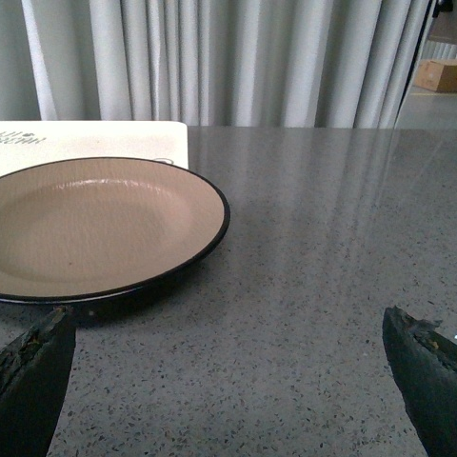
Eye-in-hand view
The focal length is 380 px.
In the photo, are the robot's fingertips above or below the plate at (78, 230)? below
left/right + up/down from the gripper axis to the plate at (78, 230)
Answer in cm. left by 10.4, down by 9.1
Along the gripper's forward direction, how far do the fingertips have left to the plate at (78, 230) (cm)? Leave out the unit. 20.6
